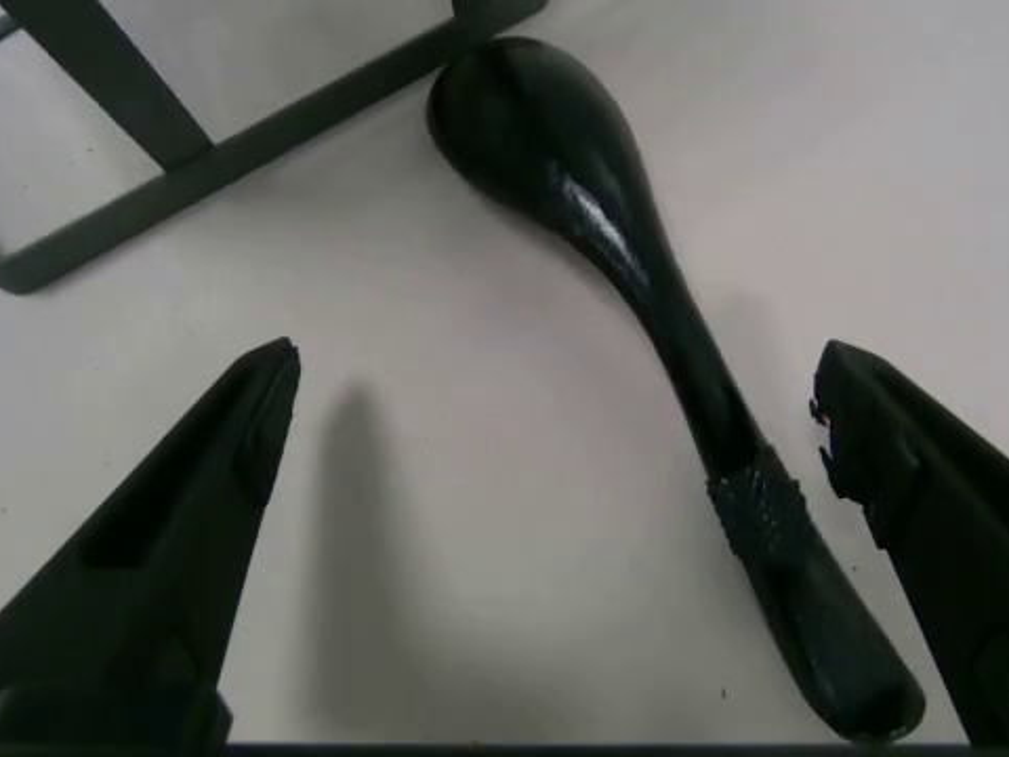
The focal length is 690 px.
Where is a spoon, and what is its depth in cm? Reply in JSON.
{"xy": [562, 156], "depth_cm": 14.0}
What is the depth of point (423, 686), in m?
0.132
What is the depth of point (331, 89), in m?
0.163
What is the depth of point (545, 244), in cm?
16.1
